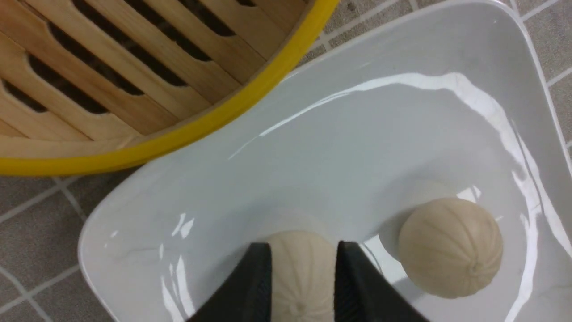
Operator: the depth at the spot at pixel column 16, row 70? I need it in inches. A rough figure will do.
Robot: 6 in
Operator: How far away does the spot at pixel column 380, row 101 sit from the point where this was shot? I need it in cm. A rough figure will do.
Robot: 21 cm
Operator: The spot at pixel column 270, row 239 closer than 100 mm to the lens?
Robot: No
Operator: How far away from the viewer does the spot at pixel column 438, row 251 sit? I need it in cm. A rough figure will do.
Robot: 19 cm
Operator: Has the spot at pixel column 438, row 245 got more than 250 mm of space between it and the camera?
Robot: No
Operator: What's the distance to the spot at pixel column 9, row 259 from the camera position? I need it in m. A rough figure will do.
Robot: 0.20 m
